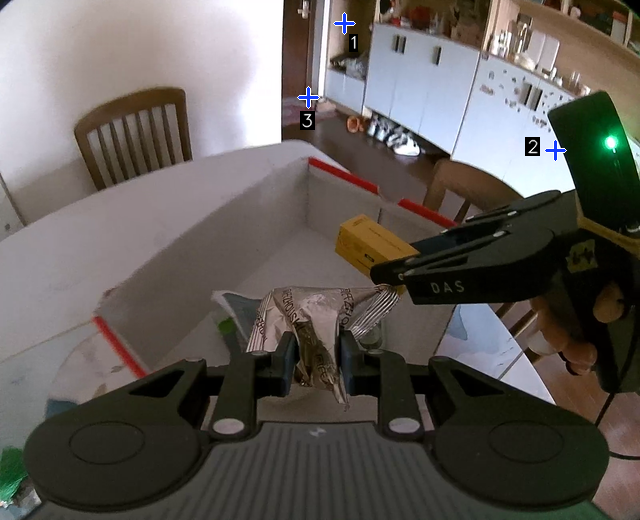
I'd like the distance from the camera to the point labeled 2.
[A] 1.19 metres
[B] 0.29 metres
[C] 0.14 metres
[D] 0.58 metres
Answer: A
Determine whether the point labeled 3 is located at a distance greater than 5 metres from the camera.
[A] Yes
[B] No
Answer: B
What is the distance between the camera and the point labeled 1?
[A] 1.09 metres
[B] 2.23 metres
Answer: B
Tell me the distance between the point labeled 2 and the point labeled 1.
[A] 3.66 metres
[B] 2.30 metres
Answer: B
